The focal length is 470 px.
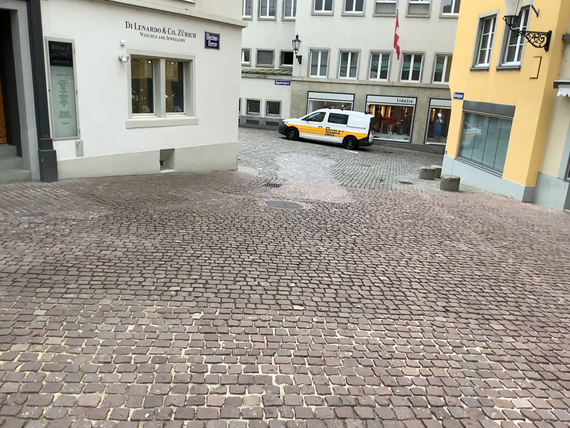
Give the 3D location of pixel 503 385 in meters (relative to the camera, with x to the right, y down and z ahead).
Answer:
(1.39, 1.07, 2.94)

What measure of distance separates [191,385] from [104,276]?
1.94m

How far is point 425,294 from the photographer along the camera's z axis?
4.55m

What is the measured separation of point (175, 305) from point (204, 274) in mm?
801

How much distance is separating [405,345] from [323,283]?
132cm

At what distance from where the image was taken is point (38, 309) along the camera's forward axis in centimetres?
344

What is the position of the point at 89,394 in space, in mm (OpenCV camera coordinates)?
(-1008, 949, 2492)

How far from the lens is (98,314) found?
3.44m

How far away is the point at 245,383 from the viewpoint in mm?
2715

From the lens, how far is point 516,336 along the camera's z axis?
3727mm

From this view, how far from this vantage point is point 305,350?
3.17 metres

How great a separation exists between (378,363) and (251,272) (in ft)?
6.28

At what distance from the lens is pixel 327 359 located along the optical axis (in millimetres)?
3076

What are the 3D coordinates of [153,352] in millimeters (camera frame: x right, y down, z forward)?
(-799, 869, 2982)

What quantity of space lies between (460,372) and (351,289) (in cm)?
152

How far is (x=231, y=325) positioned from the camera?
3.46 m

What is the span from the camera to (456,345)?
3441 millimetres
